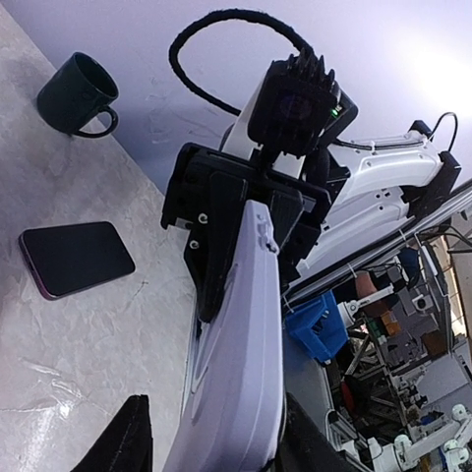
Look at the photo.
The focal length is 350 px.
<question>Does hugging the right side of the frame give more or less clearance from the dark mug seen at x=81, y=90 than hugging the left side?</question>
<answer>More</answer>
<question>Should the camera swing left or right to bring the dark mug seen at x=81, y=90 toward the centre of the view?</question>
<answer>Left</answer>
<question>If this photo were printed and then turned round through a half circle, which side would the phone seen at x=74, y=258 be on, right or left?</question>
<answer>Right</answer>
